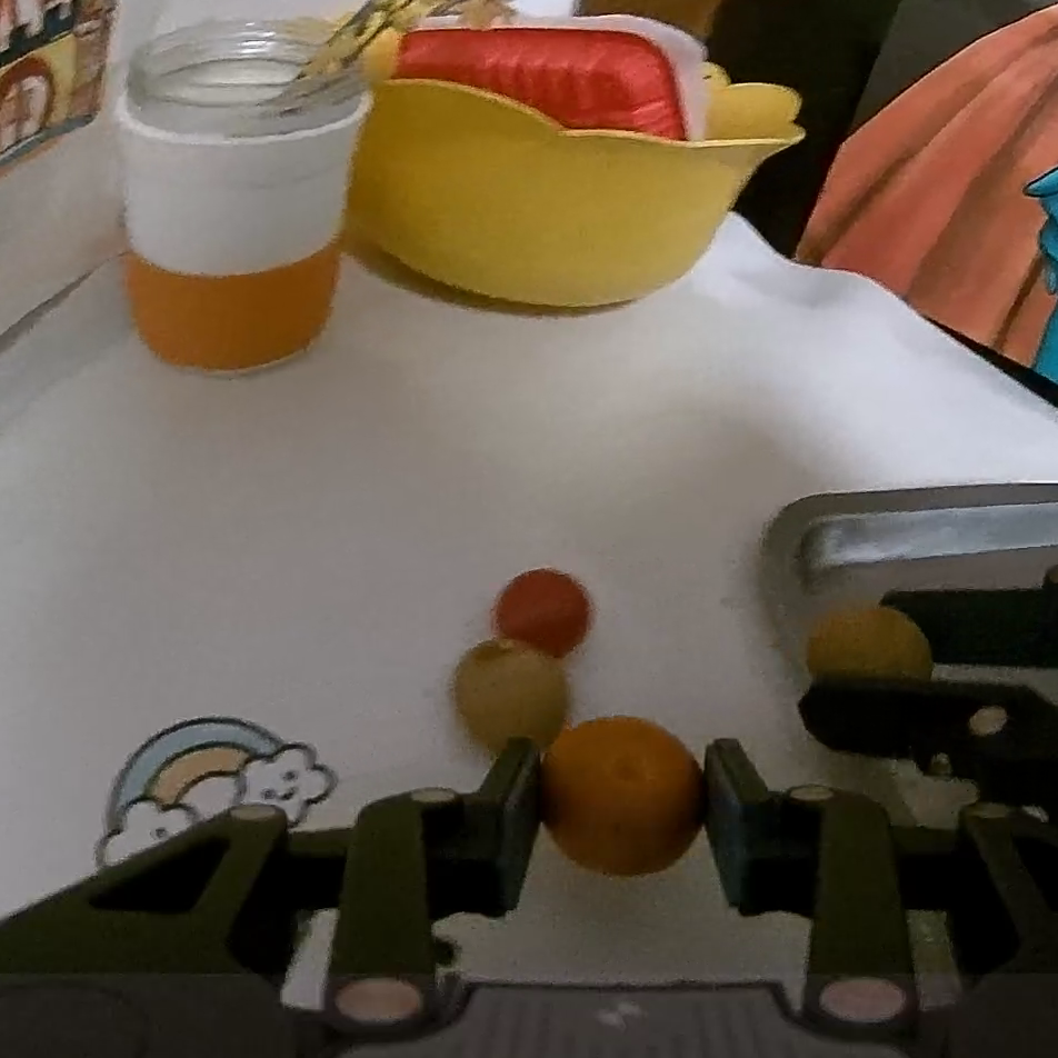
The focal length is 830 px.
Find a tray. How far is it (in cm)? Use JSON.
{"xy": [948, 525], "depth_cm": 28.1}
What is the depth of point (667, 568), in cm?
24.8
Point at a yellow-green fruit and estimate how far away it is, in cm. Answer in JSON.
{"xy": [511, 692], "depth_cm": 17.7}
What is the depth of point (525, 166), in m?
0.246
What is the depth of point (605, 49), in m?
0.254
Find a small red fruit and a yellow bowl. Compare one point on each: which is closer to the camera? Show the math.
Small red fruit: pixel (545, 609), depth ≈ 20.1 cm
Yellow bowl: pixel (548, 202), depth ≈ 26.3 cm
Compare the depths: 20.1 < 26.3
Closer to the camera: small red fruit
